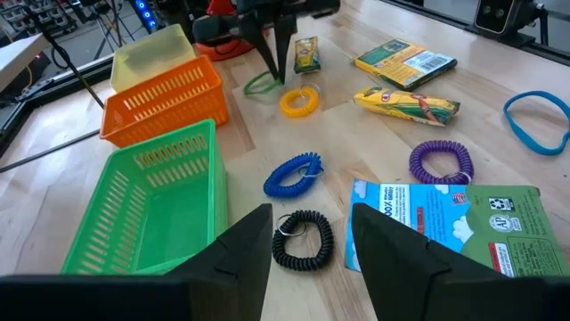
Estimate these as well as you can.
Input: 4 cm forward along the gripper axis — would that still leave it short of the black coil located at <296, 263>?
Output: yes
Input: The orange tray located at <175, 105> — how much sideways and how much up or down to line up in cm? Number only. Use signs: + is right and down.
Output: (-13.9, -0.5)
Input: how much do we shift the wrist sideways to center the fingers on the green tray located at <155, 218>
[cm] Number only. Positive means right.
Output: -14.4
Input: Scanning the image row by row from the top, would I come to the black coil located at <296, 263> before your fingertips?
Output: no
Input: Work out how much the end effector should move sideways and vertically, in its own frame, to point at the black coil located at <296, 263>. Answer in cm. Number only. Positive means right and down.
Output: (-0.4, 8.4)
